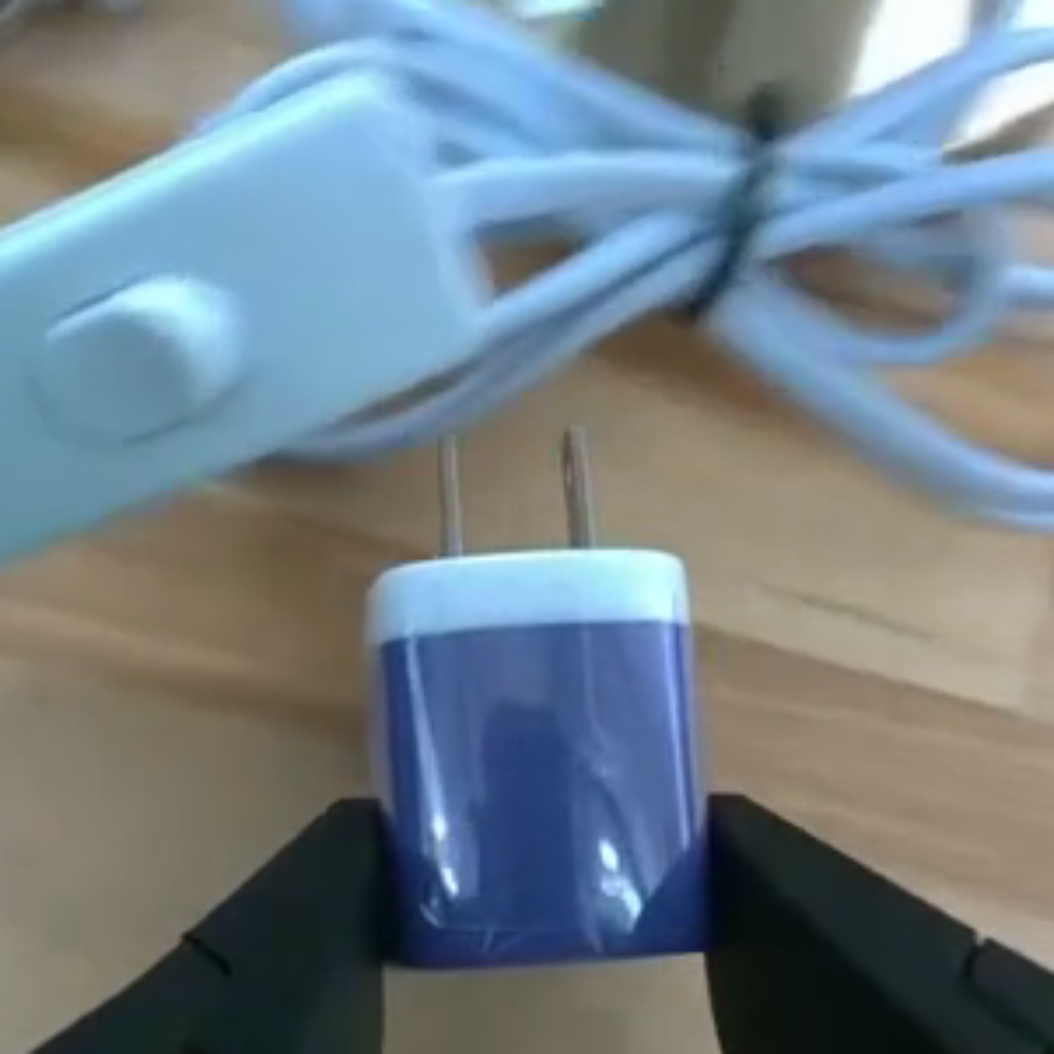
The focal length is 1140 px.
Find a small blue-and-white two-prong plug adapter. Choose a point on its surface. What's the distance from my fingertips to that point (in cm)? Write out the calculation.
Where the fingertips would meet: pixel (552, 839), depth: about 11.0 cm
Small blue-and-white two-prong plug adapter: pixel (537, 758), depth: about 9.4 cm
Ahead = object depth - fingertip depth = 9.4 - 11.0 = -1.6 cm
Right of the fingertips: about -0.3 cm
Down from the fingertips: about -0.9 cm
Total distance = sqrt(ahead^2 + right^2 + down^2) = sqrt((-1.6)^2 + (-0.3)^2 + (-0.9)^2) = 1.9 cm
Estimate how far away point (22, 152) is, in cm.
13.9
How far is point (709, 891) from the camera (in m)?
0.10
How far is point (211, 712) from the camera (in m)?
0.13
